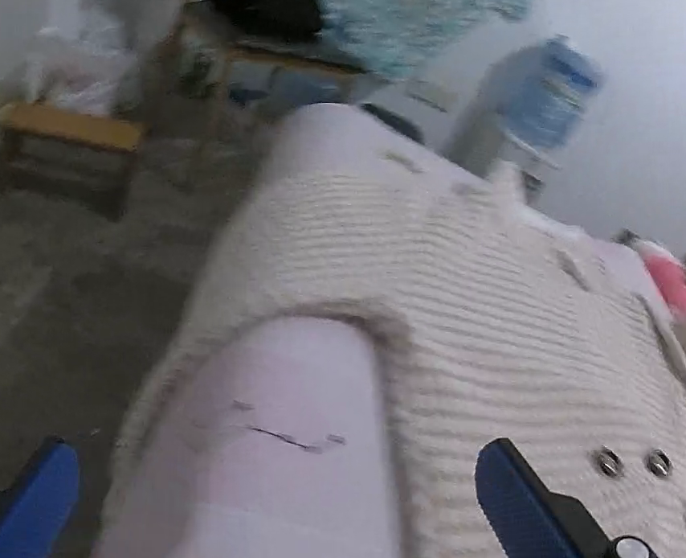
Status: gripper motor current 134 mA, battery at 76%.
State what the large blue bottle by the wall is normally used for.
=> It is normally used to store and supply drinking water.
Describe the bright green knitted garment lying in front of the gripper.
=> The knitted garment in front of the gripper is cream, not bright green.
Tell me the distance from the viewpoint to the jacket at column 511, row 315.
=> 40.8 centimeters
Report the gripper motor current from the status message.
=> 134 mA
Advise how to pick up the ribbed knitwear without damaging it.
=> Pinch a thick fold gently, avoiding snags.
